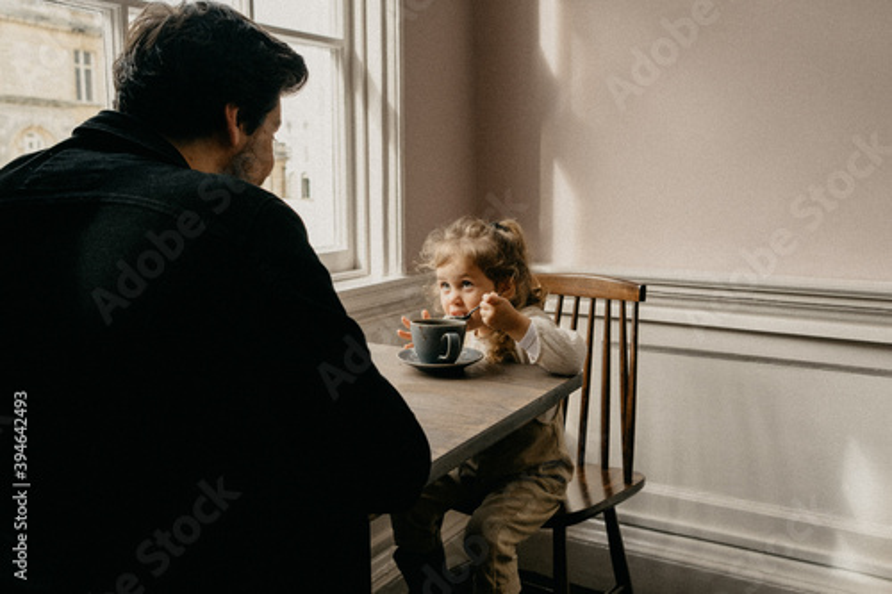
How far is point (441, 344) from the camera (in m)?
1.544
